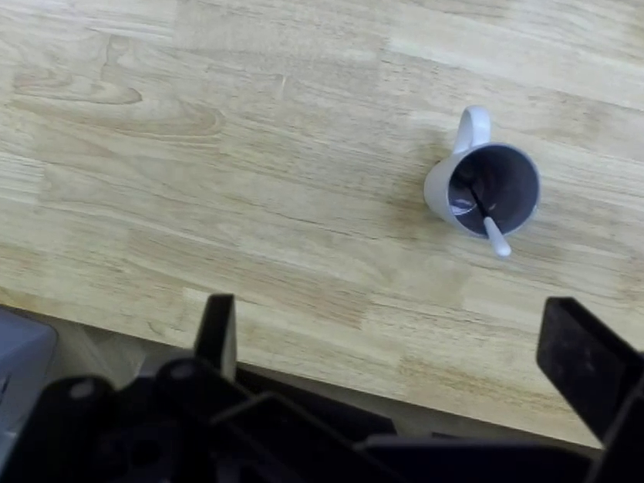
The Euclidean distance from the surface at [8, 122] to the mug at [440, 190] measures 0.47 m.
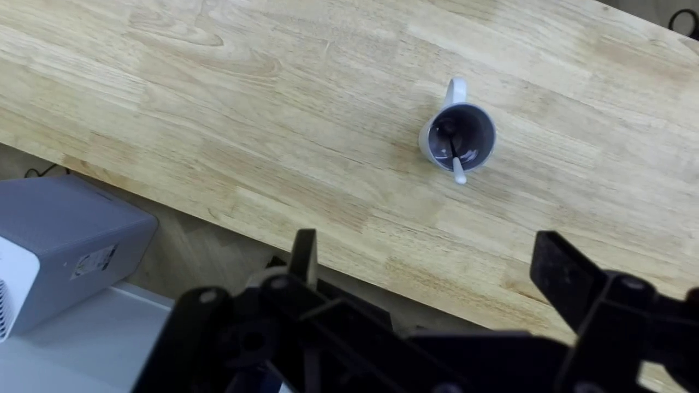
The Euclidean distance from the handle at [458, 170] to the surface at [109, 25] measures 0.56 m.
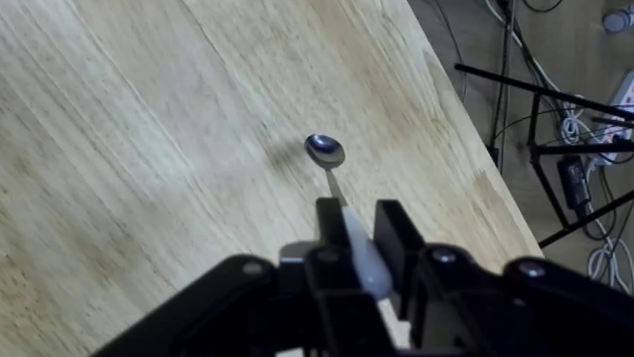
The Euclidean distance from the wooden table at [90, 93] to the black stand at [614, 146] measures 1.30 m.
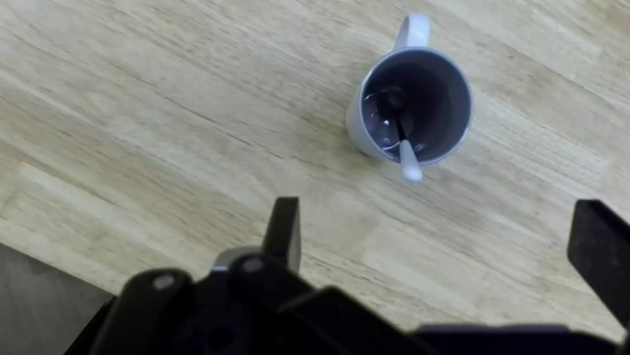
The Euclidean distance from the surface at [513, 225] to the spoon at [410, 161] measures 0.22 m.
